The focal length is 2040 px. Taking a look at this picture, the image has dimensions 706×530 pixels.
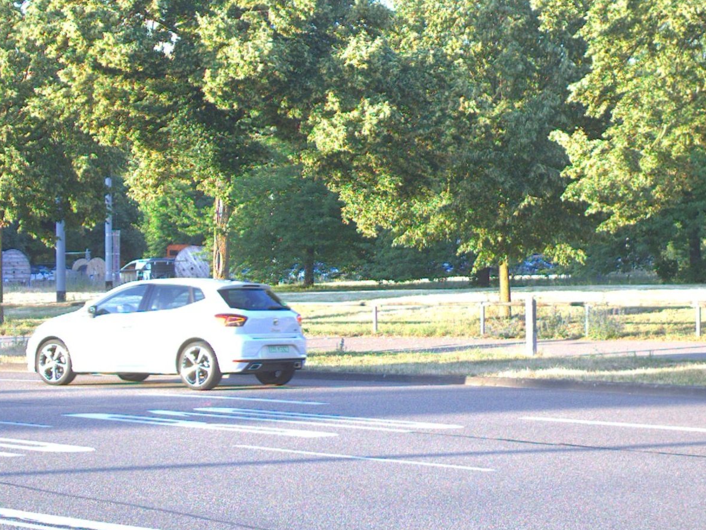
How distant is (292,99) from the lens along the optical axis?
34670 millimetres

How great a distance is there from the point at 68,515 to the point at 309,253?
65970mm

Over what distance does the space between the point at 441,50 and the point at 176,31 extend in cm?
438

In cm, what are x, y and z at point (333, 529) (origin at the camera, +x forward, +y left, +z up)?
(1190, 11, -153)

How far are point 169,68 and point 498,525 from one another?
20.7 m

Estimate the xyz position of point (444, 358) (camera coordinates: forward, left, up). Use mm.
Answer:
(32309, -1443, -1462)

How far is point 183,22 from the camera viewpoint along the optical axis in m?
33.0

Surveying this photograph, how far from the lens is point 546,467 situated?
15.8 metres

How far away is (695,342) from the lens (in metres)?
35.0

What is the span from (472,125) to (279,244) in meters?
46.4

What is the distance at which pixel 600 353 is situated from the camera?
32.8 m

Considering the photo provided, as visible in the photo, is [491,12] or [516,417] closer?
[516,417]

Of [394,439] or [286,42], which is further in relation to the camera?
[286,42]

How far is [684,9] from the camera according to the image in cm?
2539

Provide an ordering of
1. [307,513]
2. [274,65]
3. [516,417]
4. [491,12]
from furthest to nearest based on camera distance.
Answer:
1. [491,12]
2. [274,65]
3. [516,417]
4. [307,513]

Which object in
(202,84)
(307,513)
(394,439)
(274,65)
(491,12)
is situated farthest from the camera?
(491,12)

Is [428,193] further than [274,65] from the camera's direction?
Yes

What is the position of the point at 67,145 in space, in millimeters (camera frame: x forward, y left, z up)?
(46825, 6533, 2726)

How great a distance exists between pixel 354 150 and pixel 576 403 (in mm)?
9790

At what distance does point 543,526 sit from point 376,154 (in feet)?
74.7

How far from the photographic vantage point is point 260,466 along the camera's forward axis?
615 inches

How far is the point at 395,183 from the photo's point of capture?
1348 inches

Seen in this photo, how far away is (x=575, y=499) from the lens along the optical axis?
13.5 m
